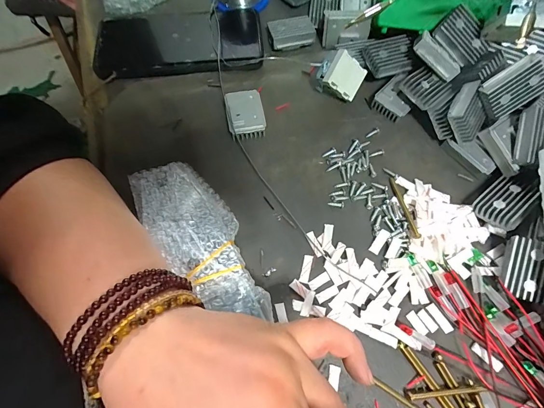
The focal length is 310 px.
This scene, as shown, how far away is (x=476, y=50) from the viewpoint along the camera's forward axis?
280mm

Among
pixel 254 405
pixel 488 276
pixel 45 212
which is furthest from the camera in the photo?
pixel 488 276

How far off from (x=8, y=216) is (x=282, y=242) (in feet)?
0.582

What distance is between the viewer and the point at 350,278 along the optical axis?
0.236 m

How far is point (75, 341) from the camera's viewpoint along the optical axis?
0.144 m

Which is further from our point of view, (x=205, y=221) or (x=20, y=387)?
(x=205, y=221)

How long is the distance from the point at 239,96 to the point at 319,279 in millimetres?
179

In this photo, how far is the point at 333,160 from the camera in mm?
275

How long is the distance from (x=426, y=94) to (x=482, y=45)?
71mm

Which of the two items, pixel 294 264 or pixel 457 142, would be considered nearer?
pixel 294 264

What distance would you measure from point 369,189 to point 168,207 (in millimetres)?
167

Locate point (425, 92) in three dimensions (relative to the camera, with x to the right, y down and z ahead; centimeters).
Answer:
(13.4, -9.8, 27.1)

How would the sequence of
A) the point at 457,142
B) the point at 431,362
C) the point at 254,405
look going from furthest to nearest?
the point at 457,142 → the point at 431,362 → the point at 254,405

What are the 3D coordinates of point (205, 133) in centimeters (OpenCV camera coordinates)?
(-6.2, -6.6, 28.9)

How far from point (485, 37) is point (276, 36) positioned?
19.0 centimetres

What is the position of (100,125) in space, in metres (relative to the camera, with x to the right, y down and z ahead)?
(-0.163, -0.074, 0.293)

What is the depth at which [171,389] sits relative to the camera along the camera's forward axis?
126 millimetres

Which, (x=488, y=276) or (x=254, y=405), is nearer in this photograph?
(x=254, y=405)

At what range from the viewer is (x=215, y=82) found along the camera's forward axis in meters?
0.301

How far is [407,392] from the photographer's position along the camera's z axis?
212 millimetres

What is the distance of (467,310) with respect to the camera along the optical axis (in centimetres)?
22.8

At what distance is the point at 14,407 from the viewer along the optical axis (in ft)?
0.502

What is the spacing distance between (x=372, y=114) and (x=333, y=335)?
8.46 inches
